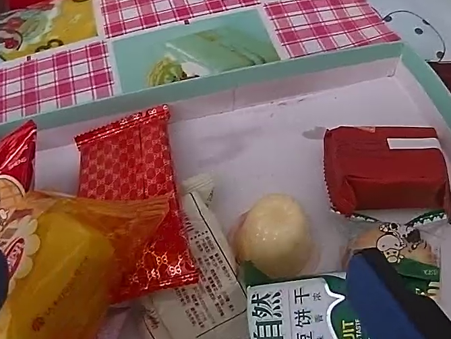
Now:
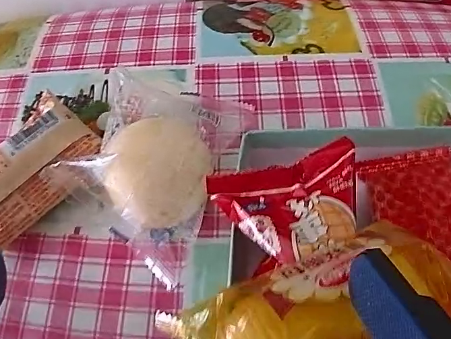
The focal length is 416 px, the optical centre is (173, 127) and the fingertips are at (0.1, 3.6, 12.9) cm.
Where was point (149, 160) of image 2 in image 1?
out of view
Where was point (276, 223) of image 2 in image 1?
out of view
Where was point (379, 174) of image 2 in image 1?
[90, 144]
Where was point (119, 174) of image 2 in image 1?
out of view
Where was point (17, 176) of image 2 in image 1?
out of view
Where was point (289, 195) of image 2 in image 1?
out of view
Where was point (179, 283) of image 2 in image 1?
out of view
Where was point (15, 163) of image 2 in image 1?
out of view
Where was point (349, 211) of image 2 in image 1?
[18, 184]
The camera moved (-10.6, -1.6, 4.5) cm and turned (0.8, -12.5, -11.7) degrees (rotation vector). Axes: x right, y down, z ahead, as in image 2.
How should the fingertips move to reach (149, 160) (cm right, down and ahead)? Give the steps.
Same point in image 1: out of view, so can't triangulate
Depth ≈ 19.7 cm
Right of the camera = (x - centre x) * depth / focal length = (149 - 173) * 19.7 / 416 = -1.1 cm
Down from the camera = (y - centre y) * depth / focal length = (160 - 127) * 19.7 / 416 = 1.6 cm
From the fingertips = (right, down, depth) - fingertips = (-1.1, 1.6, 19.7) - (0.1, 3.6, 12.9) = (-1.2, -2.0, 6.8) cm
If I closed now, would that point be between the fingertips? no
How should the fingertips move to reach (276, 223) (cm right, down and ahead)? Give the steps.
Same point in image 1: out of view, so can't triangulate
Depth ≈ 16.0 cm
Right of the camera ≈ 4.1 cm
Down from the camera ≈ 3.8 cm
From the fingertips = (right, down, depth) - fingertips = (4.1, 3.8, 16.0) - (0.1, 3.6, 12.9) = (4.0, 0.2, 3.1) cm
If I closed now, would that point be between the fingertips? no
